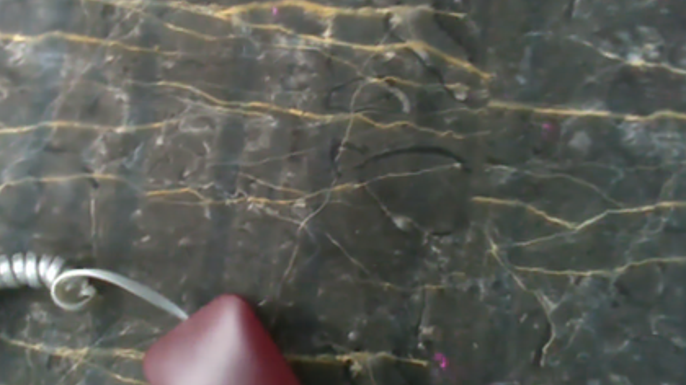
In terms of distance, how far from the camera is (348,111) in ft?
1.003

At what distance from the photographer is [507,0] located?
0.316m

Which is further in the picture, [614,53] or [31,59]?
[614,53]

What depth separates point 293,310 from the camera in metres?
0.297

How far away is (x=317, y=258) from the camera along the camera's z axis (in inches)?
11.78

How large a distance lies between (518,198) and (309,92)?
0.096 m

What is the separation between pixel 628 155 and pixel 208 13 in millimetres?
183

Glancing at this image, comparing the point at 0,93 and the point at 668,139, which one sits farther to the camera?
the point at 668,139

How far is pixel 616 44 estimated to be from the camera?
318 mm

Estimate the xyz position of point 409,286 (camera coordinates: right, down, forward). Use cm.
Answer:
(2.7, 3.8, 30.1)

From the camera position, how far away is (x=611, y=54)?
1.040 feet

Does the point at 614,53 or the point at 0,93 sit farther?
the point at 614,53

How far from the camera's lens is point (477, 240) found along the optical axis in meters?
0.305

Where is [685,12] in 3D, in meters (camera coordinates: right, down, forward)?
(0.143, -0.076, 0.321)

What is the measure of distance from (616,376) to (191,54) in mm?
216

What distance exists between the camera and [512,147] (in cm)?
31.0

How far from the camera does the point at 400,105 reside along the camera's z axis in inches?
12.11

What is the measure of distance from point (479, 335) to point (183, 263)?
123 mm

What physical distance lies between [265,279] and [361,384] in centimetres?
5.7

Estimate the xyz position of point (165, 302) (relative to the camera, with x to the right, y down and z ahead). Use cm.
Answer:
(-6.7, 4.2, 27.7)

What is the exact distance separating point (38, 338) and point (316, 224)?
119 mm
